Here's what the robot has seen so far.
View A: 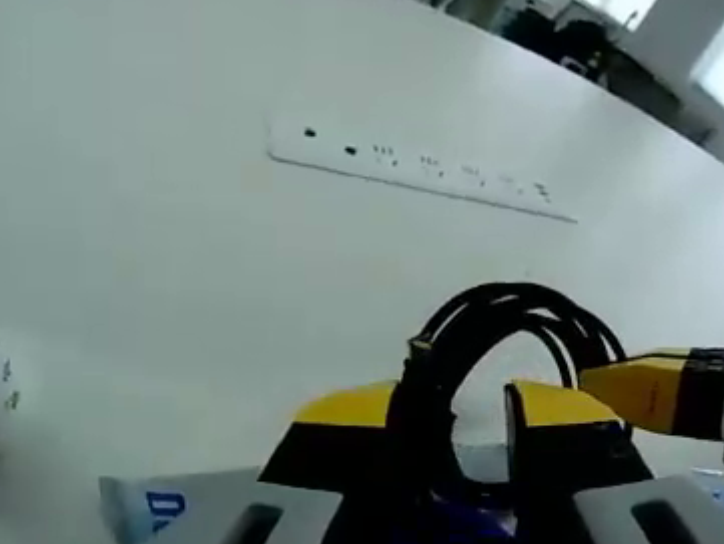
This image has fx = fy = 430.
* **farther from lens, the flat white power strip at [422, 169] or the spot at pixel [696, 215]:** the spot at pixel [696, 215]
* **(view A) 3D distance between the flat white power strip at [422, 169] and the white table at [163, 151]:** 20 cm
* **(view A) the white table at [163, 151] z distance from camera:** 24 cm
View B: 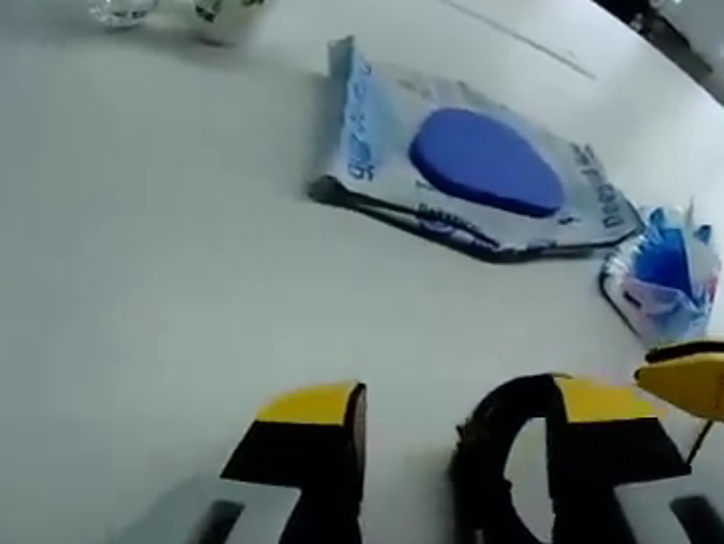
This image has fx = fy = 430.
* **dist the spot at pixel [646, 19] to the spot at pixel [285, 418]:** 303 cm
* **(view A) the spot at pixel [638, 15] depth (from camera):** 218 cm
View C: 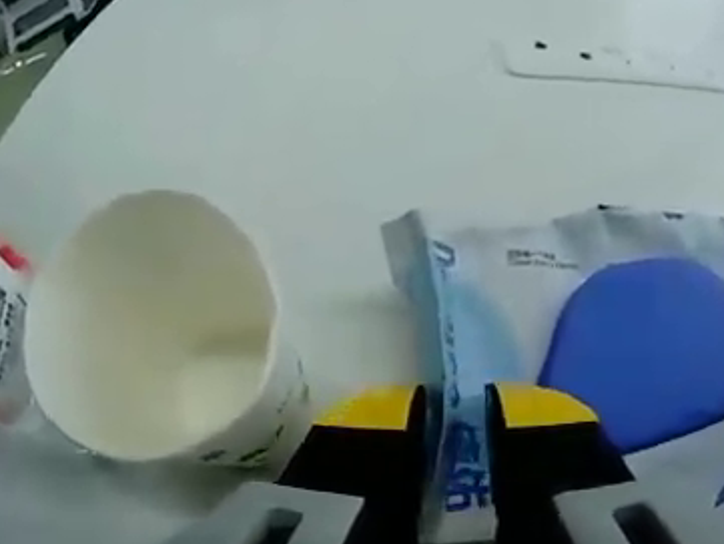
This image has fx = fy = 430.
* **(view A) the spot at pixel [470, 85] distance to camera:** 50 cm
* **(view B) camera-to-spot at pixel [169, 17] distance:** 22 cm
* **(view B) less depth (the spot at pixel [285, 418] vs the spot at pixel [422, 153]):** the spot at pixel [285, 418]
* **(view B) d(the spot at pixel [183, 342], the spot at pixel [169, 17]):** 20 cm
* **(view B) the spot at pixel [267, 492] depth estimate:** 7 cm
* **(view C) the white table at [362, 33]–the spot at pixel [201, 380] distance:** 25 cm
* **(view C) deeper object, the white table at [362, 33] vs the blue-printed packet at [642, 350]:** the white table
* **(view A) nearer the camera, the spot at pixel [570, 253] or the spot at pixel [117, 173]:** the spot at pixel [117, 173]
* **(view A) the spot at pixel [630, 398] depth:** 13 cm
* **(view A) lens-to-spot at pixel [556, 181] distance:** 41 cm
